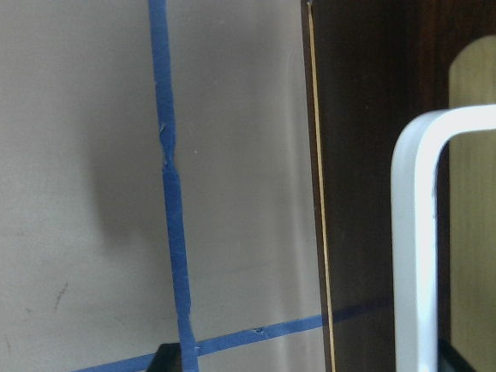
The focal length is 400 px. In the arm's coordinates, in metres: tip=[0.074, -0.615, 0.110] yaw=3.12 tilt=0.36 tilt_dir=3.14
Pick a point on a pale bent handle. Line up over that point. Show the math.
Pale bent handle: at (421, 141)
Where the gripper would land: (228, 275)
Error right in the image ≈ 0.026 m
Error up in the image ≈ 0.081 m
Image right, in the arm's axes = (cos(yaw), sin(yaw)) = (cos(3.12), sin(3.12)) = (-1.000, 0.022)
Image up, in the arm's axes = (-sin(yaw), cos(yaw)) = (-0.022, -1.000)
Move = error right · image right + error up · image up = 0.026 · (-1.000, 0.022) + 0.081 · (-0.022, -1.000) = (-0.028, -0.080) m
New position = tip + move = (0.074, -0.615) + (-0.028, -0.080) = (0.046, -0.695) m
Distance to move = √((-0.028)² + (-0.080)²) = 0.085 m
Already lined up (within 0.02 m)? 0.085 ≥ 0.02, so no
